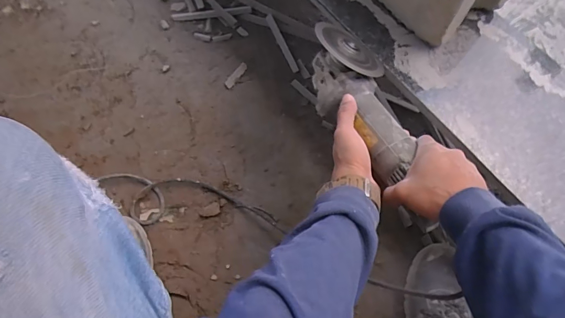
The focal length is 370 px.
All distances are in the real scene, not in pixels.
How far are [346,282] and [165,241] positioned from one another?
1.471 feet

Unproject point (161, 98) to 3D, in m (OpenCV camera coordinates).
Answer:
(-0.249, -0.125, 0.768)

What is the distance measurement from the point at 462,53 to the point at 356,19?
0.153 m

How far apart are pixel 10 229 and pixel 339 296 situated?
0.226 metres

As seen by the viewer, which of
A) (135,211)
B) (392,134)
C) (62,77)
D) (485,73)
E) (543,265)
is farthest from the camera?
(62,77)

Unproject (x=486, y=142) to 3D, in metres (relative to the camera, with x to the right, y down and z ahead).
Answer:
(0.254, -0.020, 0.465)

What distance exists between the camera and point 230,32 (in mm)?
837

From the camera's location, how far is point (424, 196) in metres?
0.372

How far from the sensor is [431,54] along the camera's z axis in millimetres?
512

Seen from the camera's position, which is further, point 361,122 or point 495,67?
point 495,67

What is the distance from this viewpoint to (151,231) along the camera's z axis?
672 millimetres

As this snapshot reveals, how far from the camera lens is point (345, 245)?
32.8 cm

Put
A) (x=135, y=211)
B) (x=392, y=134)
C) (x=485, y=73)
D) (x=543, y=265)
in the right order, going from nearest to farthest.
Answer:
(x=543, y=265), (x=392, y=134), (x=485, y=73), (x=135, y=211)

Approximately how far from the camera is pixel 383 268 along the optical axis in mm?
655

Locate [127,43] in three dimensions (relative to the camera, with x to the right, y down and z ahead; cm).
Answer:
(-33.8, -25.1, 81.3)

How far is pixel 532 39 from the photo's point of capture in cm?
54.3

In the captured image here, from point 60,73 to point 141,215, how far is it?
37.1cm

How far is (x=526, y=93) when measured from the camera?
0.490 metres

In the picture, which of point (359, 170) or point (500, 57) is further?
point (500, 57)

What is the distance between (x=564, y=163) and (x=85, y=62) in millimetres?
870

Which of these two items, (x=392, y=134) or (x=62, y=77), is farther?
(x=62, y=77)

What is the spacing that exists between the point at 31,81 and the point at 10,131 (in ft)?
2.368

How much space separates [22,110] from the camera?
740 mm
